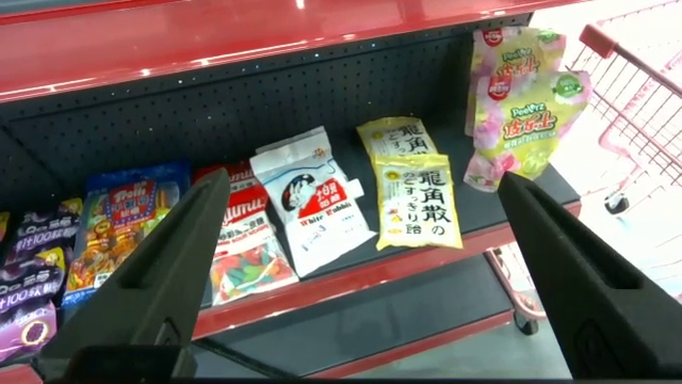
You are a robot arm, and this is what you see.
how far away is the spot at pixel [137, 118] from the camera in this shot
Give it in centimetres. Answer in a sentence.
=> Looking through the camera, the spot at pixel [137, 118] is about 56.6 centimeters away.
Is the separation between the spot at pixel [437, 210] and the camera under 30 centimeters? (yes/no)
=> no
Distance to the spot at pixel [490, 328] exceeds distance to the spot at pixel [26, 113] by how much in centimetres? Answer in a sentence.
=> The range offset of the spot at pixel [490, 328] beyond the spot at pixel [26, 113] is 38.9 centimeters.
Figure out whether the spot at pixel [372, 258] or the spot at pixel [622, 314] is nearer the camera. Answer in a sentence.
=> Checking the spot at pixel [622, 314] against the spot at pixel [372, 258], the one with less depth is the spot at pixel [622, 314].
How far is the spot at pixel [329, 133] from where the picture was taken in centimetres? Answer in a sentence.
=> The camera sees the spot at pixel [329, 133] at a depth of 70.4 centimeters.
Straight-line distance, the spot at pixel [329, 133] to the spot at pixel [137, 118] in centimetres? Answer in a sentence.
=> As the crow flies, the spot at pixel [329, 133] to the spot at pixel [137, 118] is 33.6 centimeters.
